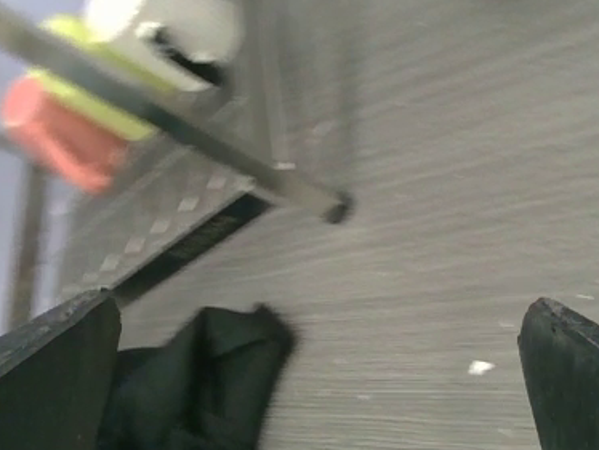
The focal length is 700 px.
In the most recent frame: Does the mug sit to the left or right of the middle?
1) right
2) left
2) left
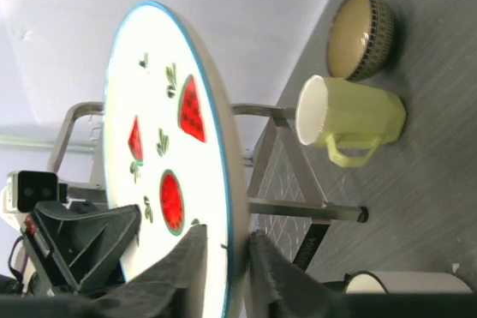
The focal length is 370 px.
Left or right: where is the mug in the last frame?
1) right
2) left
1) right
